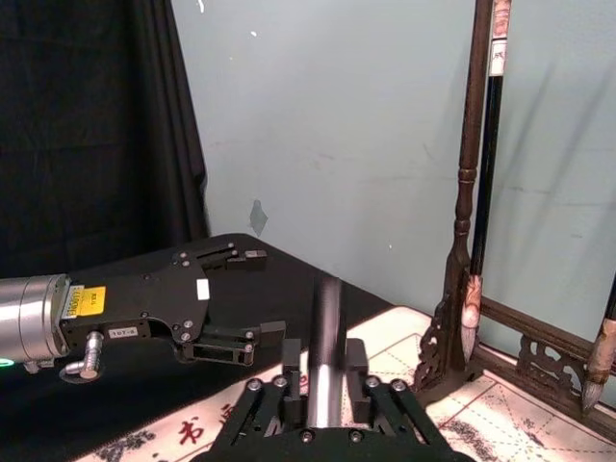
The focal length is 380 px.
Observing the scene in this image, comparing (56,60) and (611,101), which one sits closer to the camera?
(611,101)

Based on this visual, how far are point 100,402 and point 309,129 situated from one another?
43.9cm

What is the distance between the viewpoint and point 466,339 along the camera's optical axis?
29.6 centimetres

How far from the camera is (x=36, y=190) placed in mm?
746

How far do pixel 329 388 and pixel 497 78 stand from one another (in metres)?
0.206

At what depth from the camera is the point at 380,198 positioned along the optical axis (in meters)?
0.500

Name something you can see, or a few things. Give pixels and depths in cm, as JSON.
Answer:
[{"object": "marker", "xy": [325, 351], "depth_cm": 15.7}]

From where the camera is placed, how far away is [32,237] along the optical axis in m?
0.755

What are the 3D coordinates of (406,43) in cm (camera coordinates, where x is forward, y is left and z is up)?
(41.8, -11.2, 20.8)

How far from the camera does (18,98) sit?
2.299 feet

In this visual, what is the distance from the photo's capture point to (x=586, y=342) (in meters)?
0.241

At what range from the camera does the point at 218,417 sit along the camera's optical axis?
0.336 metres

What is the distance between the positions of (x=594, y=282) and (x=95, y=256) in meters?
0.892

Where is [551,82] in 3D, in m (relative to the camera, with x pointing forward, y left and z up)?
(0.314, -0.206, 0.125)

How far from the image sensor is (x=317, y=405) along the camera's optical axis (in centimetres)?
14.5

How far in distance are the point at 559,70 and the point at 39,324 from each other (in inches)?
16.91

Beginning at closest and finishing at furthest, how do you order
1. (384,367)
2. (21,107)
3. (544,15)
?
1. (544,15)
2. (384,367)
3. (21,107)

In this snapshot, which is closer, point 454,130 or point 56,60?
point 454,130
